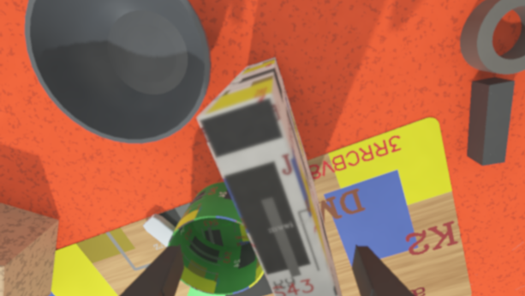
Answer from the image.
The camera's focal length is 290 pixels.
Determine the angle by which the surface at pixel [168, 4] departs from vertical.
Around 39 degrees
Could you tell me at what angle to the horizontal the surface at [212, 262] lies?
Around 87 degrees
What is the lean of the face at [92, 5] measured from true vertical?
Around 39 degrees
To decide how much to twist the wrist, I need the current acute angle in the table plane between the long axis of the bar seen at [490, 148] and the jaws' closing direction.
Around 78 degrees
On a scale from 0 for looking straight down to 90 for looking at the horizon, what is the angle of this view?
Around 21 degrees
